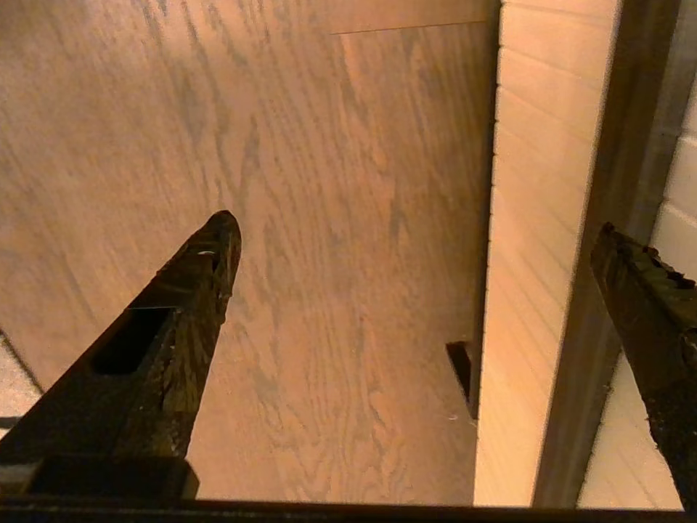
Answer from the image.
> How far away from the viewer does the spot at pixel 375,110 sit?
380 mm
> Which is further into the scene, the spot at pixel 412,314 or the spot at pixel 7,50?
The spot at pixel 412,314
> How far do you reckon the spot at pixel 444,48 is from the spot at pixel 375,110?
71 mm
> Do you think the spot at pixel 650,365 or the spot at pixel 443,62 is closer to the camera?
The spot at pixel 650,365
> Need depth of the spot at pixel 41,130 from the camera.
369 mm
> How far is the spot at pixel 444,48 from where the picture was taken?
358 mm
